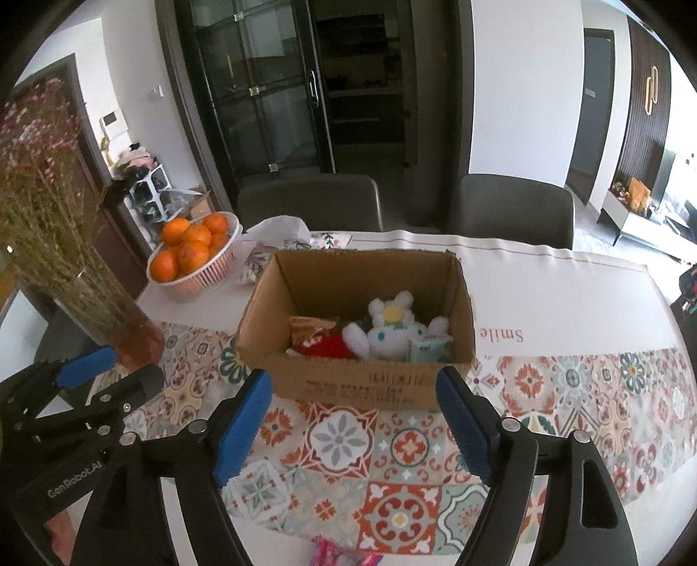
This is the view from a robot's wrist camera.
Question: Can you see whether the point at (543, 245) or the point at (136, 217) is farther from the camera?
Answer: point at (136, 217)

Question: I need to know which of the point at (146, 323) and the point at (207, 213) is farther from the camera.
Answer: point at (207, 213)

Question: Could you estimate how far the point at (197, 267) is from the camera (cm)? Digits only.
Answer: 46.5

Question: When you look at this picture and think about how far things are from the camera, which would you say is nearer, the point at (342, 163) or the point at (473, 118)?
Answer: point at (473, 118)

